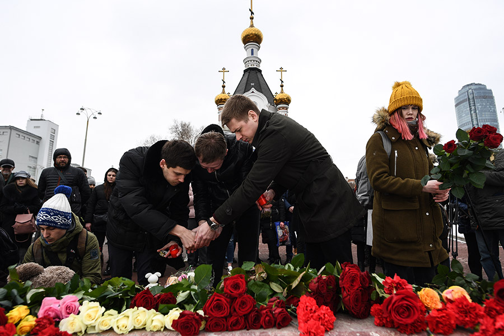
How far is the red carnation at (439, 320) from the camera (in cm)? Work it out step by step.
Edges: (425, 319), (456, 319)
Actual span ≈ 12.2 cm
Span in pixels = 456 − 425 = 31 px
Focal length ≈ 300 px
Depth = focal length × actual span / span in pixels = 300 × 12.2 / 31 = 118.1 cm
